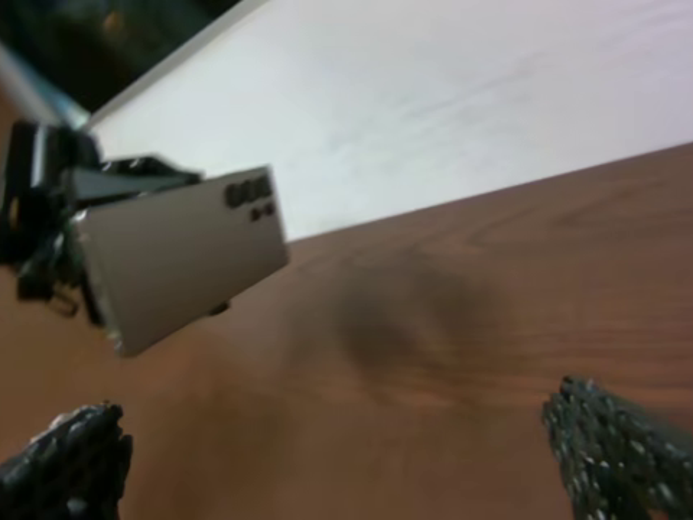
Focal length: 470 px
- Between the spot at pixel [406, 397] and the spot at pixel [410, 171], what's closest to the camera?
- the spot at pixel [406, 397]
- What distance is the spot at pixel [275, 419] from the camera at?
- about 482 millimeters
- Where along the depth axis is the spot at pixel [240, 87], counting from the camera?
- about 710 millimeters
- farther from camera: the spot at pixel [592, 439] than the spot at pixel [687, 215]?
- no
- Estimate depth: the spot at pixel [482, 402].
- about 385 millimeters
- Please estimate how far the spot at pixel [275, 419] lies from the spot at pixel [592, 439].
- about 442 millimeters
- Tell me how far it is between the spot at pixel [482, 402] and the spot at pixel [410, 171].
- about 387 millimeters
